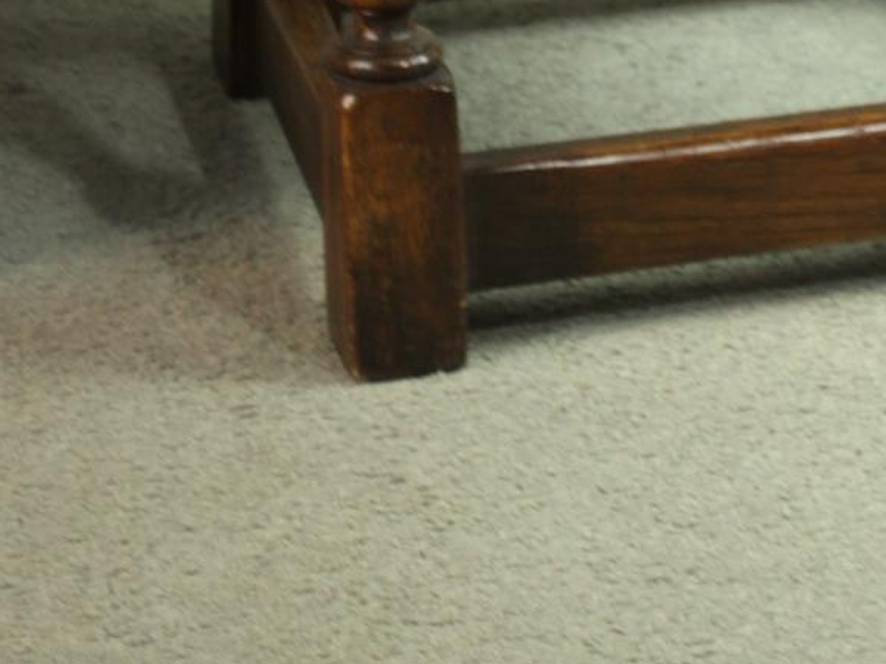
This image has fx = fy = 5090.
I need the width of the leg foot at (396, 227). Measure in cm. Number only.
5.3
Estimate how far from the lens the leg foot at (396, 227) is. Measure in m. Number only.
1.987
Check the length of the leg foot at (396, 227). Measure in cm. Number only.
11.4
